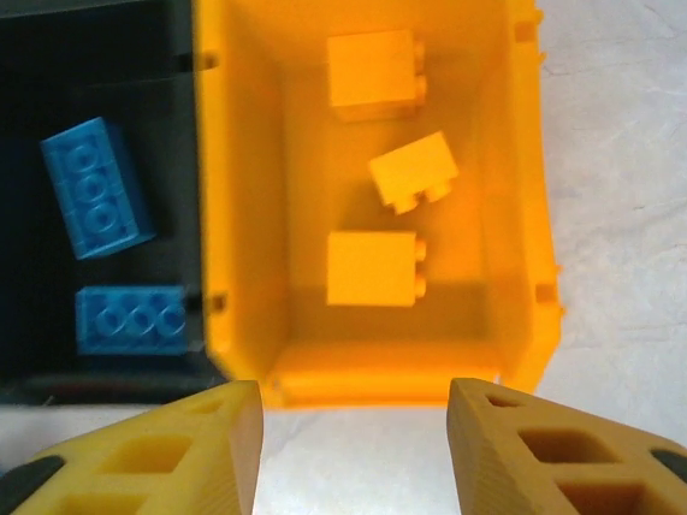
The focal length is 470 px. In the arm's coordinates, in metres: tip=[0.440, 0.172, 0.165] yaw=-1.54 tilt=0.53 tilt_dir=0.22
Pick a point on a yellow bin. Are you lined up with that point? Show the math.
Yellow bin: at (241, 178)
Spot straight below the gripper: (384, 313)
Error right in the picture ≈ -0.051 m
Error up in the picture ≈ 0.060 m
Picture right, in the arm's axes = (cos(yaw), sin(yaw)) = (cos(-1.54), sin(-1.54)) = (0.031, -1.000)
Picture up, in the arm's axes = (-sin(yaw), cos(yaw)) = (1.000, 0.031)
Move = error right × picture right + error up × picture up = -0.051 × (0.031, -1.000) + 0.060 × (1.000, 0.031) = (0.058, 0.053) m
New position = tip + move = (0.440, 0.172) + (0.058, 0.053) = (0.498, 0.225) m
Distance to move = √(0.058² + 0.053²) = 0.079 m
Lined up (within 0.02 m)? 0.079 ≥ 0.02, so no
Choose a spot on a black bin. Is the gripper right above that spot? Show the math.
Black bin: at (87, 10)
Spot straight below the gripper: (384, 313)
Error right in the picture ≈ -0.108 m
Error up in the picture ≈ 0.125 m
Picture right, in the arm's axes = (cos(yaw), sin(yaw)) = (cos(-1.54), sin(-1.54)) = (0.031, -1.000)
Picture up, in the arm's axes = (-sin(yaw), cos(yaw)) = (1.000, 0.031)
Move = error right × picture right + error up × picture up = -0.108 × (0.031, -1.000) + 0.125 × (1.000, 0.031) = (0.122, 0.112) m
New position = tip + move = (0.440, 0.172) + (0.122, 0.112) = (0.562, 0.284) m
Distance to move = √(0.122² + 0.112²) = 0.166 m
Lined up (within 0.02 m)? 0.166 ≥ 0.02, so no
